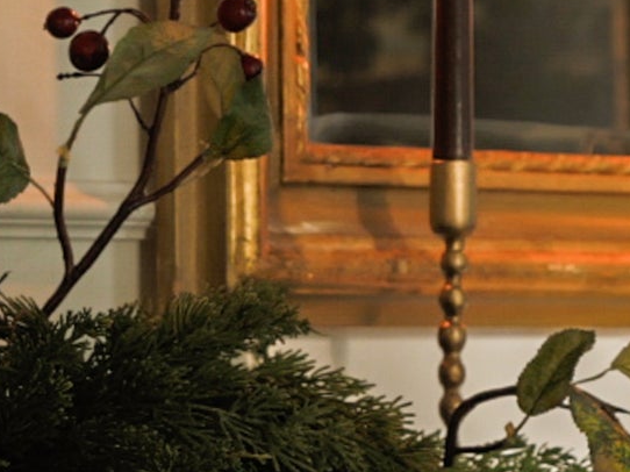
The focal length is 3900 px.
Which sits closer to the camera, the surface at (156, 448) or the surface at (223, 200), in this frame?
the surface at (156, 448)
How far does the surface at (388, 319) sit from the surface at (616, 149)? Roughly is fine.
approximately 0.2 metres
What's the range from the camera to the brass candlestick at (452, 266)? Roughly is fine.
approximately 2.1 metres
Could you work out the distance between the surface at (223, 200) and the surface at (156, 448)? Roughly is fine.
approximately 0.4 metres
From this vantage point, how far off is the surface at (388, 319)? Roughly is fine.
approximately 2.3 metres
What depth would a depth sensor at the camera report for the surface at (616, 149)? Roughly is fine.
approximately 2.4 metres
